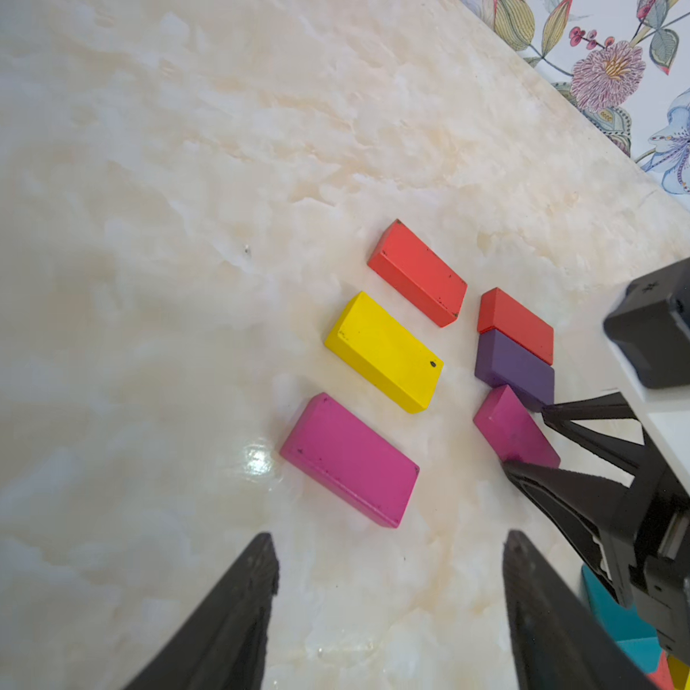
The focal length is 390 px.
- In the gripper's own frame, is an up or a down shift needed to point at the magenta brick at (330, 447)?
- down
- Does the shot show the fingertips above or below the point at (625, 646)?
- above
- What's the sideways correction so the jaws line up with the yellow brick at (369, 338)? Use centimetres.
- left: 1.1 centimetres
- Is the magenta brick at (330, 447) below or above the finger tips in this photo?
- above
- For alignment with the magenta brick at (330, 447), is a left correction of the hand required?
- yes
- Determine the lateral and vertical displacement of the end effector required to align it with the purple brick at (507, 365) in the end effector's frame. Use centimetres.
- right: 7.2 centimetres, down: 3.7 centimetres
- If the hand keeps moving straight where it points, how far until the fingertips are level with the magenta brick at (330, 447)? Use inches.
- 2.5 inches
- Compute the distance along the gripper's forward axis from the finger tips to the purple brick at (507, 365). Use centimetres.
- 14.6 centimetres
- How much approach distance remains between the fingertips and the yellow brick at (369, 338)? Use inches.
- 4.3 inches
